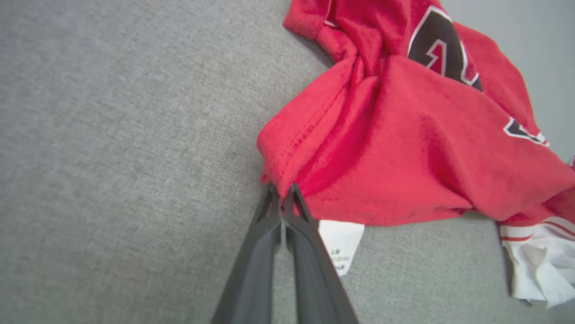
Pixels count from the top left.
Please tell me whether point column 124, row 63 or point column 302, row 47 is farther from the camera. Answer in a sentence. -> As for point column 124, row 63 and point column 302, row 47, the farther away is point column 302, row 47.
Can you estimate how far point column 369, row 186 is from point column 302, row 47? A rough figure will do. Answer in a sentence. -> Taking depth into account, point column 302, row 47 and point column 369, row 186 are 111 millimeters apart.
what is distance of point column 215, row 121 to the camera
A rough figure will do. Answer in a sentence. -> The distance between the lens and point column 215, row 121 is 116 millimeters.
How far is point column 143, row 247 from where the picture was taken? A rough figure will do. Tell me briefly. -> Point column 143, row 247 sits 91 millimeters from the camera.
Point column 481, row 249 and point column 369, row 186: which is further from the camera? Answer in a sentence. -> In terms of distance to the camera, between point column 481, row 249 and point column 369, row 186 the larger belongs to point column 481, row 249.
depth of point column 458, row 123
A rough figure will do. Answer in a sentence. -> The camera sees point column 458, row 123 at a depth of 155 millimeters.
